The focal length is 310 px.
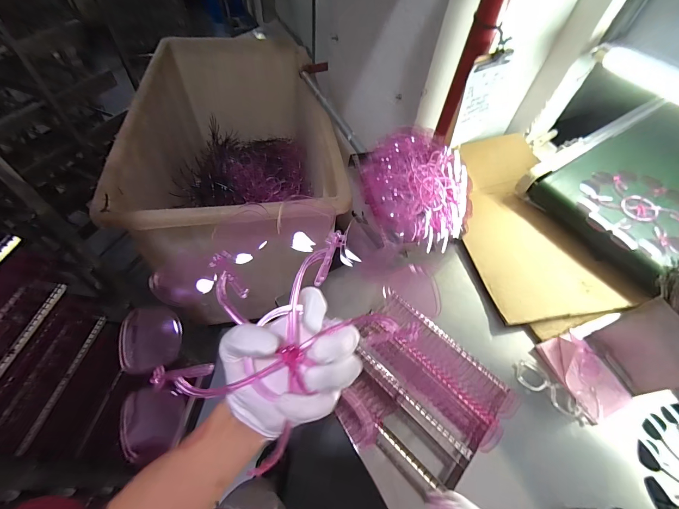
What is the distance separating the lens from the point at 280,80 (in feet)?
5.831

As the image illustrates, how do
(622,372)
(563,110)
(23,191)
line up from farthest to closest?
(563,110) → (622,372) → (23,191)

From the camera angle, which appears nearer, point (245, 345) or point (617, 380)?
point (245, 345)

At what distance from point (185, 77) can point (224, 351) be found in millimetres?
1771

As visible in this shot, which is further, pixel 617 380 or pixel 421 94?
pixel 421 94

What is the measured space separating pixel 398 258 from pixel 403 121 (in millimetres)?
443

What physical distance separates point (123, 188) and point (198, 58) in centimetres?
100.4

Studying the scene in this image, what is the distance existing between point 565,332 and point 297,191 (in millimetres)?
1217

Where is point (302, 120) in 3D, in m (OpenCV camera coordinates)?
(-0.200, -0.729, 1.685)

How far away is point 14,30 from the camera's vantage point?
2.960 ft

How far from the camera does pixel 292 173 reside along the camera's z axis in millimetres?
1609

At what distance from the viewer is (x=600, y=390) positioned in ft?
2.194

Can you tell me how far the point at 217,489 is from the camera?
301 millimetres

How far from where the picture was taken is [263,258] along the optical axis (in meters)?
0.997

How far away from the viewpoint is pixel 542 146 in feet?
3.713

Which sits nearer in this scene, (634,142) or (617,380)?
(617,380)

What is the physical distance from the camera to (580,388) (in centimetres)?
66.8

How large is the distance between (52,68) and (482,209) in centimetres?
149.0

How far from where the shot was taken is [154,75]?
4.227 feet

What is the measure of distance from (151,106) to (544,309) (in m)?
1.487

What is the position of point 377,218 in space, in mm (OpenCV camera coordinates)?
(99, -92, 800)

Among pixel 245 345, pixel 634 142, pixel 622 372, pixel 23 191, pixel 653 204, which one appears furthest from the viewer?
pixel 634 142

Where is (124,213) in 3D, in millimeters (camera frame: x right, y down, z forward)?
(-595, -112, 853)
